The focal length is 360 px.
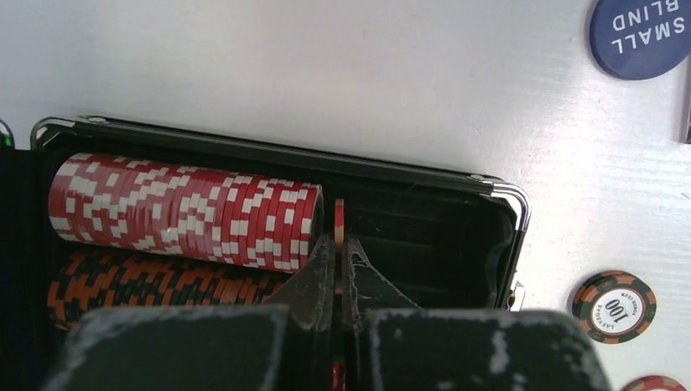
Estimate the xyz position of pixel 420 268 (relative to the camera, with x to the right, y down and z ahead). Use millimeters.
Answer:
(37, 35, 176)

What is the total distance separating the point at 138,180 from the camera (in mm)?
141

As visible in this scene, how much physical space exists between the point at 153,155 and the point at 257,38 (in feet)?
0.234

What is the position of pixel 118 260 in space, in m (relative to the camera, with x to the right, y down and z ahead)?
(-0.101, 0.029, 0.159)

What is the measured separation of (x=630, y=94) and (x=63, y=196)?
0.254 m

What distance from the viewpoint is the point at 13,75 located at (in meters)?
0.175

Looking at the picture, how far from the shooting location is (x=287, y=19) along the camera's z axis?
0.167 meters

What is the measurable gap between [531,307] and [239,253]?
0.161 m

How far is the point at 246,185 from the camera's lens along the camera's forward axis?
0.146 meters

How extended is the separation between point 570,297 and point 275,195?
171 mm

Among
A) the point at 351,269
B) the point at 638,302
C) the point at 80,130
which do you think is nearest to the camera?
the point at 351,269

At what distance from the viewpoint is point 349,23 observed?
16.7 centimetres

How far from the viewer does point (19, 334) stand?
159 mm

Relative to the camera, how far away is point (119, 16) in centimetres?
16.7

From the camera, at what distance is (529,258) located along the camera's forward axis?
0.192 m

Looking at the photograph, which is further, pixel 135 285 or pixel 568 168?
pixel 568 168

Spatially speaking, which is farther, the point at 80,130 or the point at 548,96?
the point at 548,96

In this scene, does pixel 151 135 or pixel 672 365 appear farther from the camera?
pixel 672 365

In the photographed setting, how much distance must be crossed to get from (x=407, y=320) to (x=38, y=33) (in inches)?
8.75

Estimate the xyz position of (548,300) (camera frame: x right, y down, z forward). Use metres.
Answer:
(0.112, 0.058, 0.198)

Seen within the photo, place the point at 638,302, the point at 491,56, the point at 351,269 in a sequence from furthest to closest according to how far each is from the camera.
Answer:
1. the point at 638,302
2. the point at 491,56
3. the point at 351,269

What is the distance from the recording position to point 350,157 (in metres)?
0.165

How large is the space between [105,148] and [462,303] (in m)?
0.170
